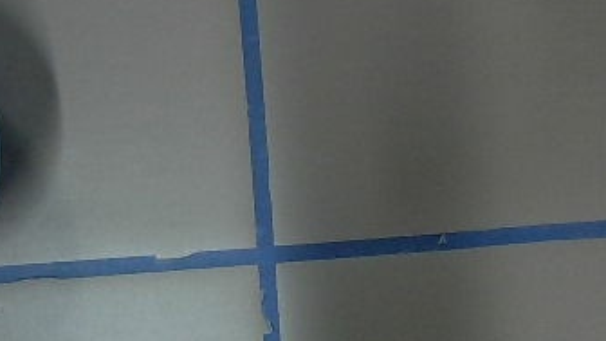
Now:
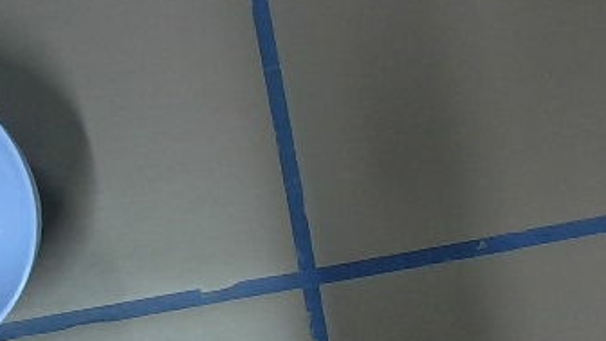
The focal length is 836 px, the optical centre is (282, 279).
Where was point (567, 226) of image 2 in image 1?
[528, 230]
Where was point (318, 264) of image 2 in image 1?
[276, 242]
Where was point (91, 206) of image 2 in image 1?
[53, 160]
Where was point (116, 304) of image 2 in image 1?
[69, 261]
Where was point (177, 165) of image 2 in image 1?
[144, 127]
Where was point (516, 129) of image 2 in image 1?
[488, 127]
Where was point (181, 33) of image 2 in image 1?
out of view
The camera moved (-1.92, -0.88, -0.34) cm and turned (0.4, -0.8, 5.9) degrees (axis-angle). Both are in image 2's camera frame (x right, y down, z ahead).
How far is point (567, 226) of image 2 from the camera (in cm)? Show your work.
Match in image 1: (528, 230)
Lens distortion: small
With the camera's turn undone = (528, 230) rotated by (-0.4, 0.8, -5.9) degrees = (535, 210)
Parallax in x = 535 − 567 = -32 px
Pixels from centre = 535 − 282 = 253 px
Depth = (focal length × move right − pixels from centre × move ahead) / parallax = (836 × (-1.92) − 253 × (-0.34)) / (-32) = (-1605.12 − (-86.02)) / (-32) = -1519.1 / (-32) = 47.5 cm
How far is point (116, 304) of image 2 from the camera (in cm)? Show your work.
Match in image 1: (69, 261)
Lens distortion: small
With the camera's turn undone = (69, 261) rotated by (-0.4, 0.8, -5.9) degrees = (81, 288)
Parallax in x = 81 − 116 = -35 px
Pixels from centre = 81 − 282 = -201 px
Depth = (focal length × move right − pixels from centre × move ahead) / parallax = (836 × (-1.92) − (-201) × (-0.34)) / (-35) = (-1605.12 − 68.34) / (-35) = -1673.46 / (-35) = 47.8 cm
